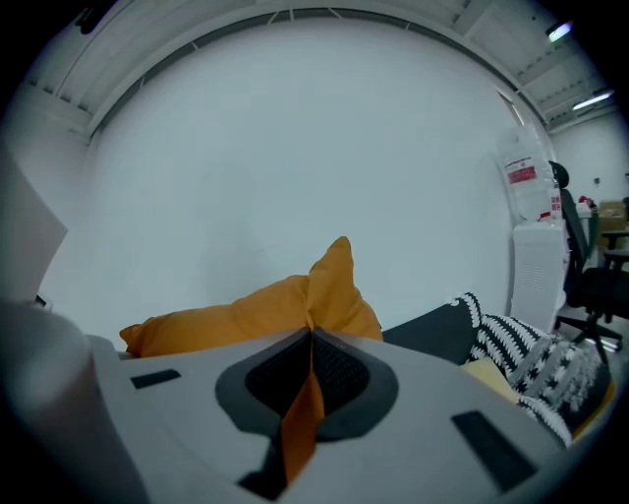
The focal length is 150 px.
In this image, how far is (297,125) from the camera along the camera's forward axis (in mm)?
393

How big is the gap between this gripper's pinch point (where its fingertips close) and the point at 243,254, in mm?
381

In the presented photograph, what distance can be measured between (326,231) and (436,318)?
19.28 inches

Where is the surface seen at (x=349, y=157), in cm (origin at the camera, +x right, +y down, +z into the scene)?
(10.7, -29.7, 40.3)

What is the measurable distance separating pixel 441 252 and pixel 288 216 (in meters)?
0.528

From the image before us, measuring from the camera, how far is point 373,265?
427 mm

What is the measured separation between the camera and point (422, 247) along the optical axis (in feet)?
1.388

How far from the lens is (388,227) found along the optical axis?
16.50 inches

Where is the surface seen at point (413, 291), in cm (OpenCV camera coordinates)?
(32.8, 12.3, 43.3)

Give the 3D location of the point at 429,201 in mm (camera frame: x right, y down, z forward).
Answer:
(391, -181, 413)

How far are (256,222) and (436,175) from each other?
2.101ft

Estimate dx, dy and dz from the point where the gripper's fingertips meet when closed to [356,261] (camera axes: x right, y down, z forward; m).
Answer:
(0.130, -0.034, 0.320)

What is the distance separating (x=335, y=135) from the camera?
397 millimetres

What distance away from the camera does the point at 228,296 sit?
0.429 m

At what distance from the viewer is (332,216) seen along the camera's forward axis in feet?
1.367

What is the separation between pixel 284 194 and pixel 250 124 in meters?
0.302

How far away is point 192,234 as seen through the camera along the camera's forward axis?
414 mm

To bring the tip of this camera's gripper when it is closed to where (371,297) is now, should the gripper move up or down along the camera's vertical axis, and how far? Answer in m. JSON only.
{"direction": "down", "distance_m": 0.079}

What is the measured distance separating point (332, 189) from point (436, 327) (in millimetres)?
573

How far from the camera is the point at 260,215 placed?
1.361 feet

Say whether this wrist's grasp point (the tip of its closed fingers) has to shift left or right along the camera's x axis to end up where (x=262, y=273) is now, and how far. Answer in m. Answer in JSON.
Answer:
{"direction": "left", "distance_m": 0.146}

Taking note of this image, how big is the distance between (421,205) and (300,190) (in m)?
0.392
